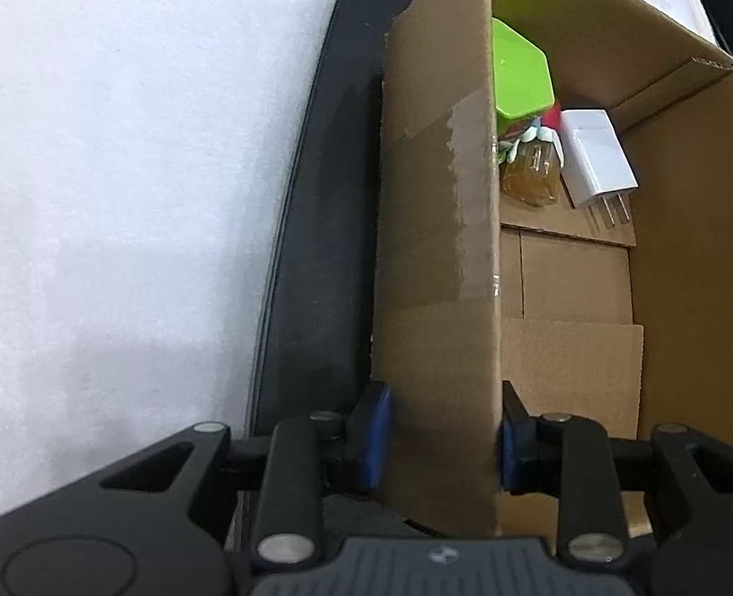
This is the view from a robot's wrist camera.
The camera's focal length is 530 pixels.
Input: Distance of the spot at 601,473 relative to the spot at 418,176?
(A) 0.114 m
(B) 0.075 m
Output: (A) 0.114 m
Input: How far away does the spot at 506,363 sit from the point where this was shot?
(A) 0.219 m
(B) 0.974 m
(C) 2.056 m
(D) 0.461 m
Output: (A) 0.219 m
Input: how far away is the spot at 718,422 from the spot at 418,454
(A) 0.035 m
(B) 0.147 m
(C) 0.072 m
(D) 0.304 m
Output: (B) 0.147 m
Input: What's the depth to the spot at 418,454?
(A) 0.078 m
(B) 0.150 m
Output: (B) 0.150 m
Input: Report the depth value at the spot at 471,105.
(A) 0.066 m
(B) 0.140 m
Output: (B) 0.140 m
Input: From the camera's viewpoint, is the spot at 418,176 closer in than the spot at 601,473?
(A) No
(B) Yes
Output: (A) No
